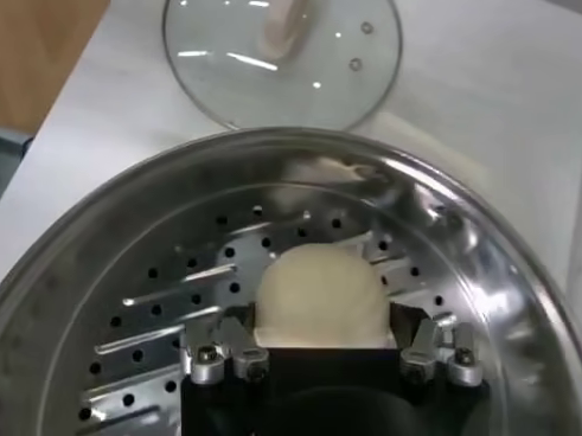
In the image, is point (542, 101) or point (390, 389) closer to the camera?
point (390, 389)

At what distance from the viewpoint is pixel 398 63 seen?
0.458 metres

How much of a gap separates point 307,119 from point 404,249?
22.3 centimetres

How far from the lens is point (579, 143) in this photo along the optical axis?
1.494ft

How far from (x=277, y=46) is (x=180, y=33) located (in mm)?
117

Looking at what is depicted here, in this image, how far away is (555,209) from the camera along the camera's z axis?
0.433m

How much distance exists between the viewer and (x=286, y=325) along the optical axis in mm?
218

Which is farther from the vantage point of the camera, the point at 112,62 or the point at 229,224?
the point at 112,62

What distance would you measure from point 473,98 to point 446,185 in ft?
0.913

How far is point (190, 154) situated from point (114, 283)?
91 mm

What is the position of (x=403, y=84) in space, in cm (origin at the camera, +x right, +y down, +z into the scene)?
(13.4, -15.7, 45.4)

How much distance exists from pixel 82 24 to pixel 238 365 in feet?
4.597

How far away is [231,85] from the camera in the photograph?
43.8cm

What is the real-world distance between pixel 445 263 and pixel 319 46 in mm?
311

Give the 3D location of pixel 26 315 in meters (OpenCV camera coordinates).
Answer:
(-0.129, 0.048, 0.192)

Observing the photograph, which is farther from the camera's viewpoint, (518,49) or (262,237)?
(518,49)

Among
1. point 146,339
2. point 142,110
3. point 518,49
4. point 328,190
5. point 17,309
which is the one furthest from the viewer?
point 518,49

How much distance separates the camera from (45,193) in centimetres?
40.3

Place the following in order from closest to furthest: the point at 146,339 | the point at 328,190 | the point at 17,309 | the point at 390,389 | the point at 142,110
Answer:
the point at 390,389
the point at 17,309
the point at 146,339
the point at 328,190
the point at 142,110

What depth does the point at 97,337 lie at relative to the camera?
23.4 cm

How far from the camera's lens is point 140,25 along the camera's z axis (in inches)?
17.84

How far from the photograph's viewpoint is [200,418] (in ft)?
0.426

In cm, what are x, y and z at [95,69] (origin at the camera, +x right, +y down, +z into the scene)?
(-21.7, -16.6, 43.8)
